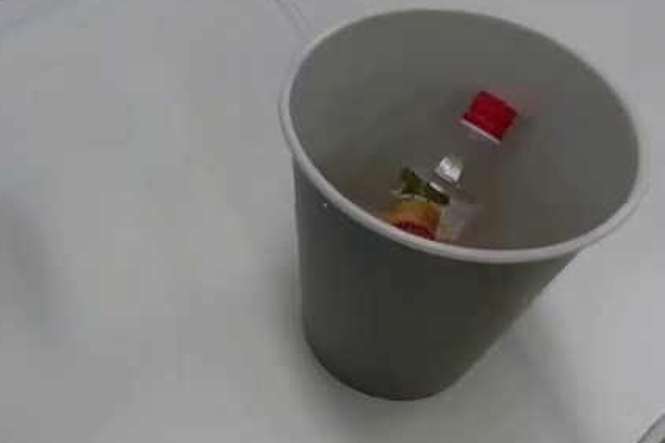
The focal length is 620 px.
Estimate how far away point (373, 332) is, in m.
0.398
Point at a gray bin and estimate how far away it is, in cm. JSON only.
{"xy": [349, 113], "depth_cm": 43.5}
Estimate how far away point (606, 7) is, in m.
0.805
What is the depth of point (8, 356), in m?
0.485
